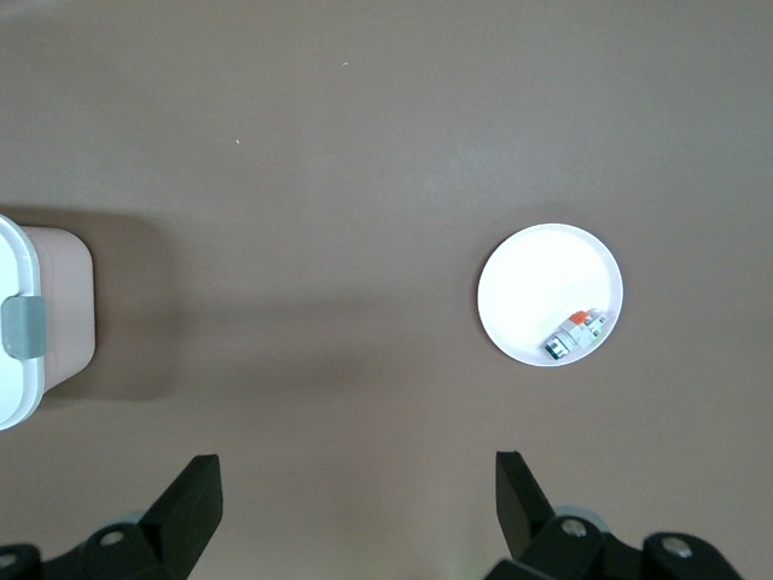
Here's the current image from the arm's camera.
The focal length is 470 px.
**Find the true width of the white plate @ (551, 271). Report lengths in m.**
0.184m

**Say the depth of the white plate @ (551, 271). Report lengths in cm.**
60.5cm

